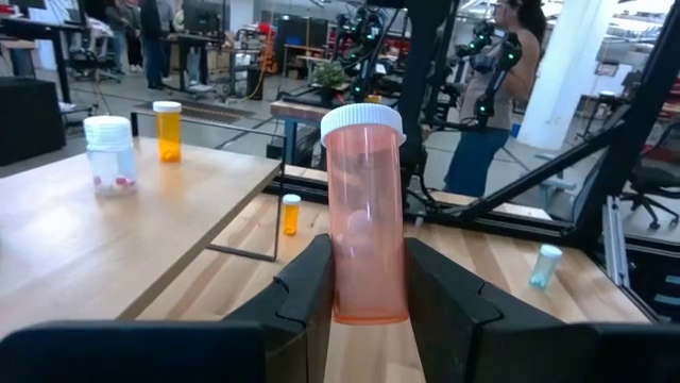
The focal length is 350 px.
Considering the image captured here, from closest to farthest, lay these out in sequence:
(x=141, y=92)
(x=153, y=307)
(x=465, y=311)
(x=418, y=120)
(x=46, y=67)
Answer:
1. (x=465, y=311)
2. (x=153, y=307)
3. (x=418, y=120)
4. (x=46, y=67)
5. (x=141, y=92)

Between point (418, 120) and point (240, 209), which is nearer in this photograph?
point (240, 209)

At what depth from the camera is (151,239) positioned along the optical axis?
0.24m

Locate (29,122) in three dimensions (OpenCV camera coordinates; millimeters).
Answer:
(-2344, -534, 2550)

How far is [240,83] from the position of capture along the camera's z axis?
5175 millimetres

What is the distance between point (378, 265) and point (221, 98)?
5.59 meters

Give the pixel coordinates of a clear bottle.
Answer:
[109,154]

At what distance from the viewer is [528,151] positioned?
13.903ft

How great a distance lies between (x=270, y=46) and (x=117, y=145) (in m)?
5.26

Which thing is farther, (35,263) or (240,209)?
(240,209)

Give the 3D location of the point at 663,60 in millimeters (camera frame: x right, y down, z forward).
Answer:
(482, -201, 511)

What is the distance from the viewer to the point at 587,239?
632 mm

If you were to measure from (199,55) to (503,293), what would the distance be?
5611mm

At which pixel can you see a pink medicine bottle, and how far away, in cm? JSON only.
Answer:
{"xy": [363, 225], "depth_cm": 9.9}

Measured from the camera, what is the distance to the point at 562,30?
3.95 m

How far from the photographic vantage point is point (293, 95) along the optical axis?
1.90 m

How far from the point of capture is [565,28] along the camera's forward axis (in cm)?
393.2

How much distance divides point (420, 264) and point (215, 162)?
358mm

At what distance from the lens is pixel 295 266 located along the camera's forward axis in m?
0.08
